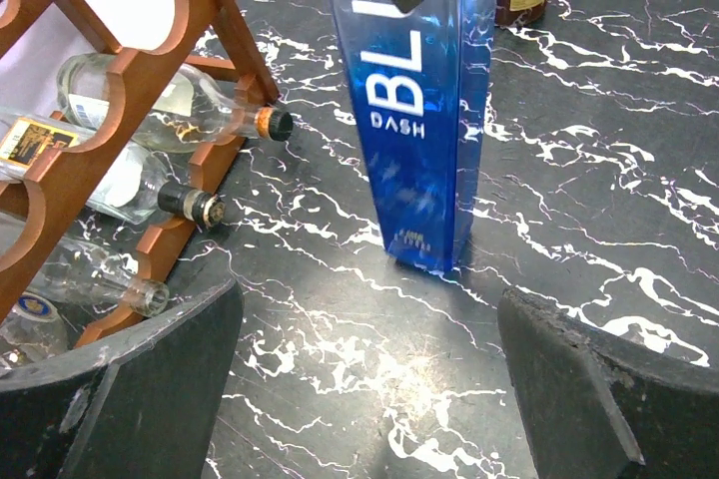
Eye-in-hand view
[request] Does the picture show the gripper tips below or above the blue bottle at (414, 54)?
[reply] Below.
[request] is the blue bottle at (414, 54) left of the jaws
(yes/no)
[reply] No.
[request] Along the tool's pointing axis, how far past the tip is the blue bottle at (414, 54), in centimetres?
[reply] 11.3
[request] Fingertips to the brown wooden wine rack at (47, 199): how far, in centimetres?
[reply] 25.5
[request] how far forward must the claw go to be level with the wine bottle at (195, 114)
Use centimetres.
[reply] 33.1
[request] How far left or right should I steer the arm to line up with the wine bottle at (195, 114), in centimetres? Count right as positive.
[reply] -19.5
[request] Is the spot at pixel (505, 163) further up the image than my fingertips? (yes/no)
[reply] Yes.
